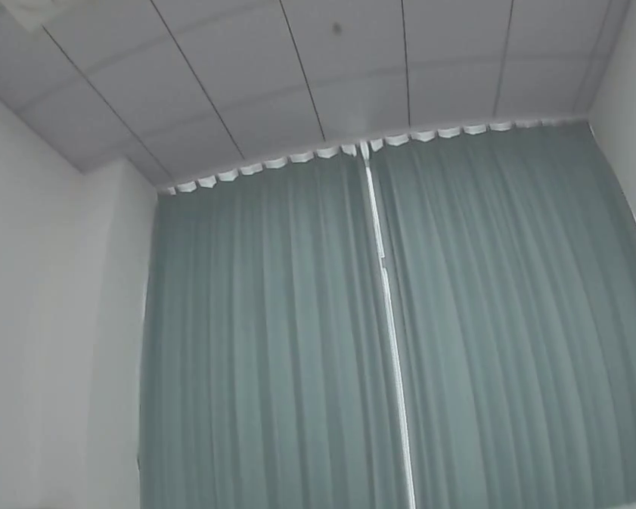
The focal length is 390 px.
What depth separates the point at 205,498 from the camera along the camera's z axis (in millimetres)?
1897

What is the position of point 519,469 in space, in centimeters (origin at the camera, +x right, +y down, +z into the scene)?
(103.3, 103.2, 162.4)

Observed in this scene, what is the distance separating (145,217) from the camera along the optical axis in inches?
112.88

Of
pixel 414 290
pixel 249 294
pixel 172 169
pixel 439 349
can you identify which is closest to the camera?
pixel 439 349

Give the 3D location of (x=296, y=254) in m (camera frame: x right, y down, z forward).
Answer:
(-0.135, -0.003, 2.525)

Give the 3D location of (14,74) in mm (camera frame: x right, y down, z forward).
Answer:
(-1769, -1175, 1979)

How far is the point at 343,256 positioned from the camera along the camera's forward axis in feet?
7.987

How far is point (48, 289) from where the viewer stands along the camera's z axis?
224.9 cm

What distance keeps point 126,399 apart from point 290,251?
1.395 m

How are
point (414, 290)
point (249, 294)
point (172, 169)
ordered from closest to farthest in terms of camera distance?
point (414, 290) → point (249, 294) → point (172, 169)

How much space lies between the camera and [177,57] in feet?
7.057

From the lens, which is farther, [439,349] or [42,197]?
[42,197]

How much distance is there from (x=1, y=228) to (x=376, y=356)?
2.323m

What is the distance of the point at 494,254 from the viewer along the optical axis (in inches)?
87.66

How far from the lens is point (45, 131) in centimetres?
240.1

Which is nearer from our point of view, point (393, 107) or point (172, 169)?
point (393, 107)

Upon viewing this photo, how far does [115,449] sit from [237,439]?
74.3cm

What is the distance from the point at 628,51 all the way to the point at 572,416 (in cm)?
216.7

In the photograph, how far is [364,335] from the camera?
7.061 feet

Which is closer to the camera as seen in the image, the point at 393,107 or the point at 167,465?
the point at 167,465

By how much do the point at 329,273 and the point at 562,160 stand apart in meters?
1.771

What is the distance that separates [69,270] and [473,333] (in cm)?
252.1

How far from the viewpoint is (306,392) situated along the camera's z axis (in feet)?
6.793
